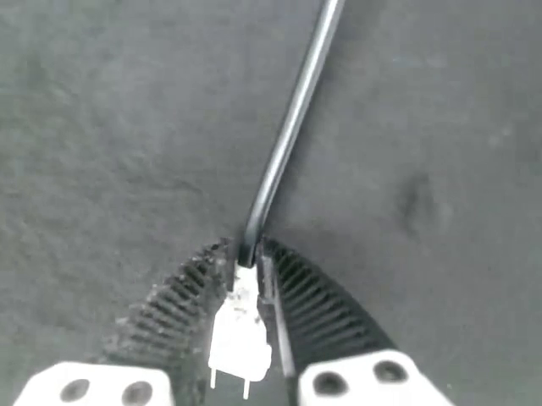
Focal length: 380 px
Q: Figure out whether point (374, 276) or point (196, 53) is nearer the camera.
A: Point (196, 53).
Q: I'd like to know which is nearer the camera: point (429, 369) or point (343, 214).
A: Point (343, 214).
Q: Depth to point (278, 111), please.
A: 118 millimeters.
Q: Let me know the depth of point (424, 307).
A: 149 millimeters.
Q: What distance separates point (45, 341) from the camera?
A: 140 millimeters.
